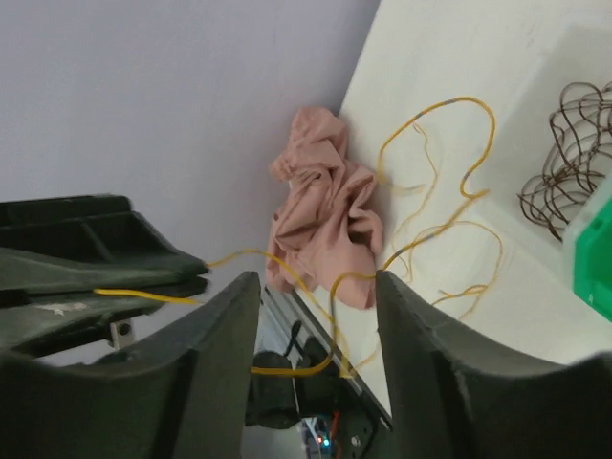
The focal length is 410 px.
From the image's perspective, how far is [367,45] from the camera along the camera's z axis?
69.5 cm

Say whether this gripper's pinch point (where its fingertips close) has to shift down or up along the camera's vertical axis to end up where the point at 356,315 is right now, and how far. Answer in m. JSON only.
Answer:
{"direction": "down", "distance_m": 0.105}

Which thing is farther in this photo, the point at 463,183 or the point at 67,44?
the point at 67,44

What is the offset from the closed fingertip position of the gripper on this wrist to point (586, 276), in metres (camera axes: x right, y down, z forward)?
(0.197, 0.017, 0.136)

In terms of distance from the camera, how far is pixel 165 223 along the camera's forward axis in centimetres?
73.2

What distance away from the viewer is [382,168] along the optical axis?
0.598m

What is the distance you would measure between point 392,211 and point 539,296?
0.234 meters

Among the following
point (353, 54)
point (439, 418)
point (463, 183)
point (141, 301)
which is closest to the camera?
point (439, 418)

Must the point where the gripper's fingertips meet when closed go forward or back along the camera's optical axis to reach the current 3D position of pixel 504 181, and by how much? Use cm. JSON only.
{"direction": "forward", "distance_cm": 23.0}

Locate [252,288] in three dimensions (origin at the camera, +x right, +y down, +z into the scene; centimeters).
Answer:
(-1.6, 1.8, 13.0)

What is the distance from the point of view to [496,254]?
411 millimetres

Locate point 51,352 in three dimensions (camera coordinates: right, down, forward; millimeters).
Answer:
(-120, 58, 197)

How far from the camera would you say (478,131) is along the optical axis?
462 mm

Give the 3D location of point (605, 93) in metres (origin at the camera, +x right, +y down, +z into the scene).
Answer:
(0.256, -0.116, 0.341)

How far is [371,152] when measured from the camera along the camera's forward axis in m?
0.630

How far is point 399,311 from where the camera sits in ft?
0.343

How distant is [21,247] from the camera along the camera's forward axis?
17.8 cm

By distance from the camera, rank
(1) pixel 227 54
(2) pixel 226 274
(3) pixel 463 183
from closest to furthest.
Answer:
(3) pixel 463 183 → (1) pixel 227 54 → (2) pixel 226 274

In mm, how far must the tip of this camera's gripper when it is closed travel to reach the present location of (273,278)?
573

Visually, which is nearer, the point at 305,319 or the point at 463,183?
the point at 463,183

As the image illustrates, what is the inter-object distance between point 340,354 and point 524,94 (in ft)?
1.369

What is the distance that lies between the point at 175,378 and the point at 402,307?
60 mm

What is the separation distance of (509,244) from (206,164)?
19.98 inches

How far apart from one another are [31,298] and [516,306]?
380 millimetres

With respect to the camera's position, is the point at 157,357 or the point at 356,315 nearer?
the point at 157,357

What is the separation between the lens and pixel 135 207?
0.702 metres

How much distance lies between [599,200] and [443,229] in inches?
8.49
